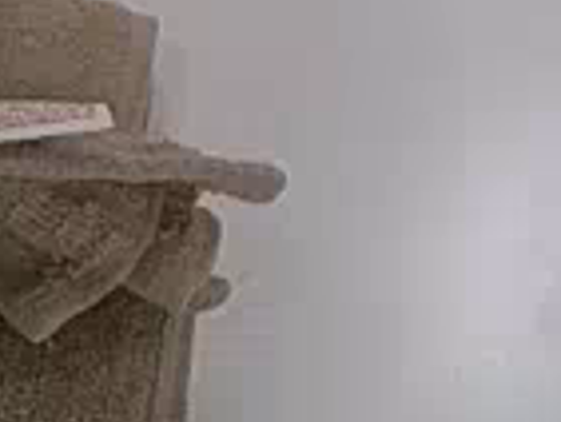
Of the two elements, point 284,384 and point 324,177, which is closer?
point 284,384

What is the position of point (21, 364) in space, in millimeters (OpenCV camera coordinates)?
(-74, 44, 244)

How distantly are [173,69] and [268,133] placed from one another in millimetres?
44

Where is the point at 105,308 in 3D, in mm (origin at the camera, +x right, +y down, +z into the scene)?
(-53, 29, 258)

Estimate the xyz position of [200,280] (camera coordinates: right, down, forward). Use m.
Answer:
(-0.025, 0.021, 0.269)

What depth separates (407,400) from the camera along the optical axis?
1.016 ft

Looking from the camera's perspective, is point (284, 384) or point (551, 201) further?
point (551, 201)

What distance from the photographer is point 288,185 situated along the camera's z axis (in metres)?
0.33

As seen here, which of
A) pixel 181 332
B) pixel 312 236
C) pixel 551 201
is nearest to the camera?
pixel 181 332

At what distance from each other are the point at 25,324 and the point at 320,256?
0.393 feet

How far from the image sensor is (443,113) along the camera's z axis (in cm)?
37.2

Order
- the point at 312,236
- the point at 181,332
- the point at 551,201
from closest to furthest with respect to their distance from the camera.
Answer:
the point at 181,332, the point at 312,236, the point at 551,201

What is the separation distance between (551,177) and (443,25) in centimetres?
8.1

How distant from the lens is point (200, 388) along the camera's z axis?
0.28 meters

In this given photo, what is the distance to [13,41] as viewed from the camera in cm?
27.4

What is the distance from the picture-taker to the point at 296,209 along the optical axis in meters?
0.32

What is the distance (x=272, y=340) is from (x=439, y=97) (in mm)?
139

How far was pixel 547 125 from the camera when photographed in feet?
1.29

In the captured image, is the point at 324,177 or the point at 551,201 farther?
the point at 551,201

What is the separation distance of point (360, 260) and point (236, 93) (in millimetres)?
78

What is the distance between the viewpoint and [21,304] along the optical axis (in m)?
0.23

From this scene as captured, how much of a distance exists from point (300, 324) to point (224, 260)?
0.03 m

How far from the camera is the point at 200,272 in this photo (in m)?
0.27
